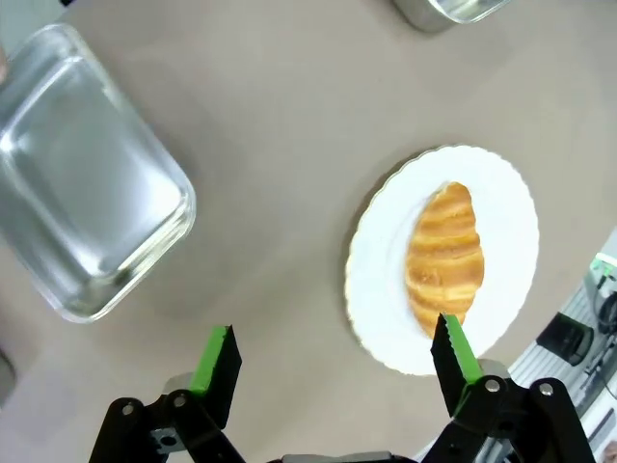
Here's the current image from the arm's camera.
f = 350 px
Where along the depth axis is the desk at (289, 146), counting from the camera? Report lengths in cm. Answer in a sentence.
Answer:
The range from the camera to the desk at (289, 146) is 26.1 centimeters.
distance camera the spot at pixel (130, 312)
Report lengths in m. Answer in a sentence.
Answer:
The estimated depth of the spot at pixel (130, 312) from the camera is 0.256 meters.
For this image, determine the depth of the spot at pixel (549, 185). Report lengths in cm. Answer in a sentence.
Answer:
The distance from the camera to the spot at pixel (549, 185) is 33.0 centimeters.
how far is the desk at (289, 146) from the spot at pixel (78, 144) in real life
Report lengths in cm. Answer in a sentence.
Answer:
Measured point to point, the spot at pixel (78, 144) and the desk at (289, 146) are 16.6 centimeters apart.
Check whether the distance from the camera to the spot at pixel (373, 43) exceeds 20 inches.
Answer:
no
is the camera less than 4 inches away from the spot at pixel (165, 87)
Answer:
no
